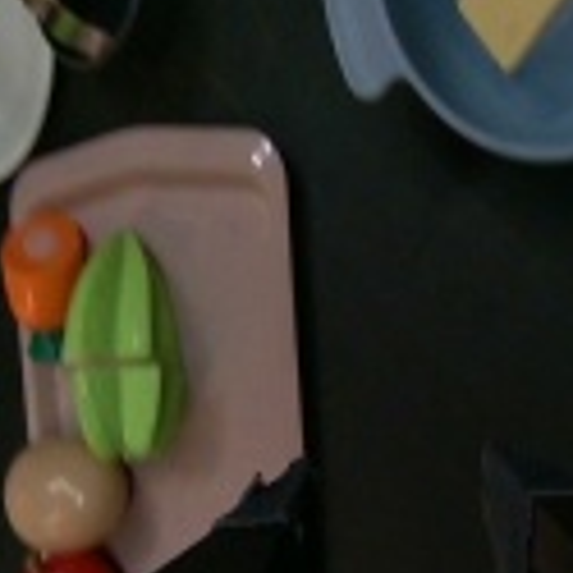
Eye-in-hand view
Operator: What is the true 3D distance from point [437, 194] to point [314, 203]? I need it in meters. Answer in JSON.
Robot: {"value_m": 0.055}
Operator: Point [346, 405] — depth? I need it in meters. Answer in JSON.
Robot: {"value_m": 0.310}
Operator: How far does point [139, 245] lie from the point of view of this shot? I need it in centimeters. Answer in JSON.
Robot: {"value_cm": 33.8}
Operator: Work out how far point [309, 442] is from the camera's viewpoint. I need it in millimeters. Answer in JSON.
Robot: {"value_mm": 316}
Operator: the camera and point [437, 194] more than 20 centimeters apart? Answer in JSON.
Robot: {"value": true}
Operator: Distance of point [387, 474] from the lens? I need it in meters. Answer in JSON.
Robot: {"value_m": 0.302}
